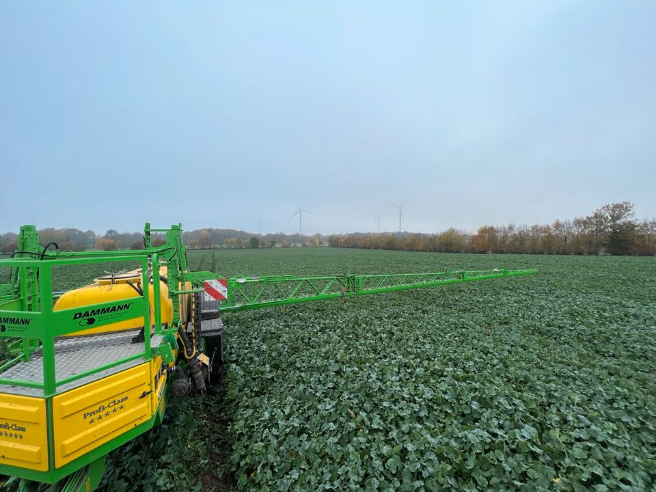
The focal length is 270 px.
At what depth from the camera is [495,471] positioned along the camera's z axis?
11.0 ft

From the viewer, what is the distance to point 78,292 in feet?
13.3

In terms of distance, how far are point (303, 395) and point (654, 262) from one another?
144 feet

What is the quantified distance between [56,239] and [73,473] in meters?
43.2

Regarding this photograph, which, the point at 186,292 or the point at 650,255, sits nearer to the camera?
the point at 186,292

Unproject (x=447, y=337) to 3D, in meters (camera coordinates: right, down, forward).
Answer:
(3.30, 2.53, 7.55)

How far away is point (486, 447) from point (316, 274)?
789 inches

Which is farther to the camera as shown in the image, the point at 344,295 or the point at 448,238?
the point at 448,238

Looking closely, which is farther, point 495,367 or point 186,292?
point 495,367

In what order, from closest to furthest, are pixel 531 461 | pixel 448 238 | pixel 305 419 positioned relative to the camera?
pixel 531 461, pixel 305 419, pixel 448 238

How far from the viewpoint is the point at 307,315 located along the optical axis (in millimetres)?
9797

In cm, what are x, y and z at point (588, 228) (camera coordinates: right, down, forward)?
(5052, -339, 5334)

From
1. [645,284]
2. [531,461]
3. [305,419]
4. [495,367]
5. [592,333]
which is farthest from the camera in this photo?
[645,284]

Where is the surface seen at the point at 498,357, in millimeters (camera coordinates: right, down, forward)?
(3957, 2577, 6371)

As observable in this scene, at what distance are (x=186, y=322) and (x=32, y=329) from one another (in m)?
3.31

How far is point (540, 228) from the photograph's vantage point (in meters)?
59.3

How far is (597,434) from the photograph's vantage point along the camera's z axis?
3.80 metres

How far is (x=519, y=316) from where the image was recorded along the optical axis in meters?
9.57

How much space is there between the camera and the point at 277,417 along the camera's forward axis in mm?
4543

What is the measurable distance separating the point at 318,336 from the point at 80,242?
37.7 metres

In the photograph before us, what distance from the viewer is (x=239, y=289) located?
765 cm

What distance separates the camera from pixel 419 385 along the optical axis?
202 inches

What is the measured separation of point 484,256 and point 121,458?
50.5 meters
